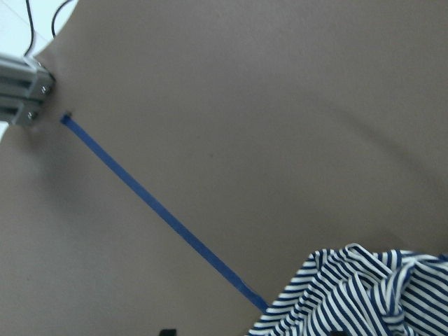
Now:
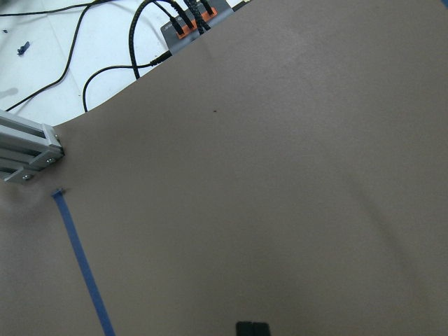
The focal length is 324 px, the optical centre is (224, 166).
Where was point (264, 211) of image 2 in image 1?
[258, 32]
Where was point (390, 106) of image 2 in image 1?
out of view
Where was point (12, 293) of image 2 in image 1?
[66, 224]
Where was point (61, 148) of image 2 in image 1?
[49, 74]
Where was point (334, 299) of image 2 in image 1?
[355, 77]
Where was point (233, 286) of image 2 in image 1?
[256, 116]
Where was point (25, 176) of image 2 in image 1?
[29, 114]
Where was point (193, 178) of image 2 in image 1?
[179, 38]
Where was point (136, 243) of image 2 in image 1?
[153, 124]
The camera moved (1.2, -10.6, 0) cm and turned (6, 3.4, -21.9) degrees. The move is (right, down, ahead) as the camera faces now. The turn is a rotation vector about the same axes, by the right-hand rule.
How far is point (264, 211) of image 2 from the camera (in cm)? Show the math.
Same point in image 1: (258, 32)
Lens distortion: small
Corrected for the turn = (258, 32) rotated by (-6, -3.4, 21.9) degrees = (277, 88)
Shift in y = 88 − 211 = -123 px
Pixels from centre = 88 − 166 = -78 px
Depth = (focal length × move down − pixels from centre × move ahead) ÷ shift = (324 × (-10.6) − (-78) × 0) ÷ (-123) = (-3434.4 − 0) ÷ (-123) = -3434.4 ÷ (-123) = 27.9 cm
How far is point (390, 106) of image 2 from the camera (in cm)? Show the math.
Same point in image 1: out of view, so can't triangulate
Depth ≈ 26.7 cm
